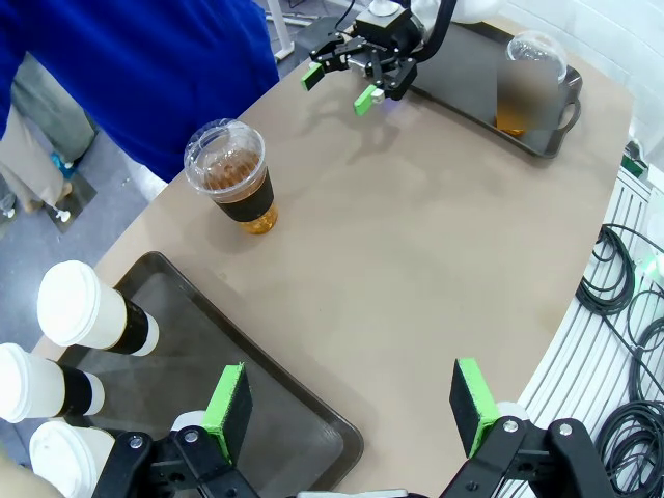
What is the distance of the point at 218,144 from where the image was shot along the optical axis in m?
0.38

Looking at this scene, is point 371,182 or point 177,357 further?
point 371,182

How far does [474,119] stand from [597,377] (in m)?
0.50

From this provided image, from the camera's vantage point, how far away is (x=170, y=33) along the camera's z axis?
454 millimetres

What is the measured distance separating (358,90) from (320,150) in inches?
5.67

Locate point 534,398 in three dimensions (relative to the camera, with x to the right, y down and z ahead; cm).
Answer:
(33.9, 24.1, 53.2)

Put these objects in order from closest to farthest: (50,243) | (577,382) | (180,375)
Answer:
(180,375) → (577,382) → (50,243)

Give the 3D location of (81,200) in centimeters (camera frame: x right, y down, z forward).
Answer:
(-129.1, -27.7, 163.2)

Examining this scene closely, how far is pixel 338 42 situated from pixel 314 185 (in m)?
0.21

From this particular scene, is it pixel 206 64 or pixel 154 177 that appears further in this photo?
pixel 154 177

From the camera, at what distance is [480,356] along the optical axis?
0.43 meters

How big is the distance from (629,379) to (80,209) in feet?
7.19

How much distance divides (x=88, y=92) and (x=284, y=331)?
1.501ft

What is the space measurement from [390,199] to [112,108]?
456 millimetres

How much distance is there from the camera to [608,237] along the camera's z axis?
2.024 ft

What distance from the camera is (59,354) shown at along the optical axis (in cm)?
46.6

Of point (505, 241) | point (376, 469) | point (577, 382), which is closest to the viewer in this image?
point (376, 469)

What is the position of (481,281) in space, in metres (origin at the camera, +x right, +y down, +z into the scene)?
(0.198, 0.036, 0.468)

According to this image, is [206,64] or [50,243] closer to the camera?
[206,64]

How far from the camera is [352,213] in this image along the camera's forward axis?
516 mm

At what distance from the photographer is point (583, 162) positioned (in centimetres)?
52.3

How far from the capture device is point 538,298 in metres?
0.45

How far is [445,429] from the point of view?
404 mm
